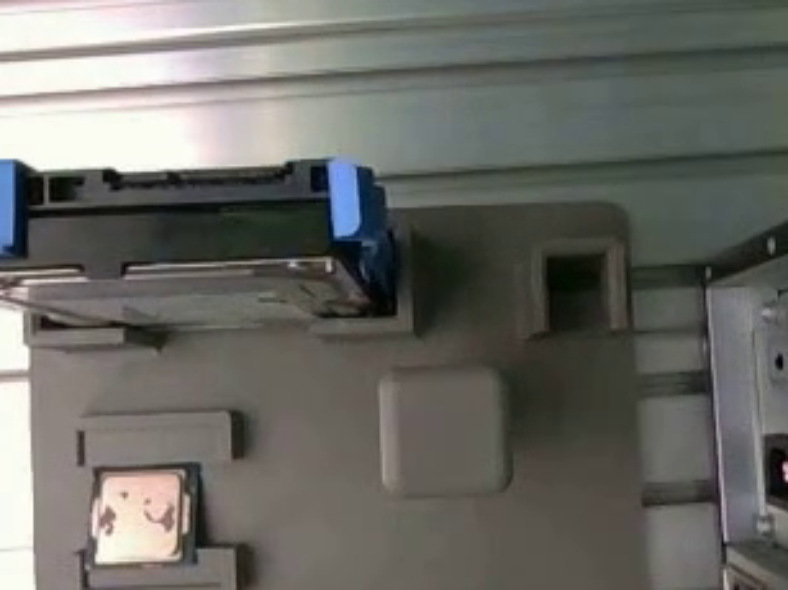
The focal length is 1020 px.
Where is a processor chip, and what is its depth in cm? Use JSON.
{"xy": [142, 506], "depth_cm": 35.5}
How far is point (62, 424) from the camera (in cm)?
36.4
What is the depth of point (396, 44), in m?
0.38
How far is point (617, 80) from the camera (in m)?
0.38
